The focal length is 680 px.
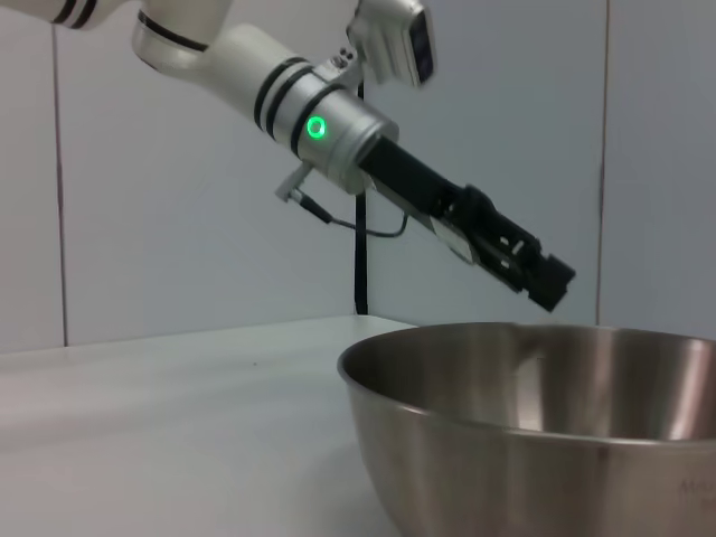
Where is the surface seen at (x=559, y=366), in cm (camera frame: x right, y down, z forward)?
(11.5, 5.7, 40.3)

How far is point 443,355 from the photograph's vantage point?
406 millimetres

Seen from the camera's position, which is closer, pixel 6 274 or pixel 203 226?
pixel 6 274

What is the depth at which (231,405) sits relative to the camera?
1.840 feet

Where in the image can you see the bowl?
(538,425)

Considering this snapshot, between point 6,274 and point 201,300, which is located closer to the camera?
point 6,274

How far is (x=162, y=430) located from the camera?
19.56 inches

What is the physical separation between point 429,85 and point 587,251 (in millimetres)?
300

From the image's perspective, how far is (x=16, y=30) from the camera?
719mm

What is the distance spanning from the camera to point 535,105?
2.364 ft

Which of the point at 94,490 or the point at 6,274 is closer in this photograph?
the point at 94,490

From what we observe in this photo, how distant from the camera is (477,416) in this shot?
401 mm

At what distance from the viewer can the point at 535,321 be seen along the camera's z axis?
2.449 feet

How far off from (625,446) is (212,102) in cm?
73.3

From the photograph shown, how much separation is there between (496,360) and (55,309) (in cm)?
56.8

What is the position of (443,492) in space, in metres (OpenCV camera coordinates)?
(0.028, 0.081, 0.249)

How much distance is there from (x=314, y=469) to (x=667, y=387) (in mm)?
212

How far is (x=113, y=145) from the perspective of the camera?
0.79 metres
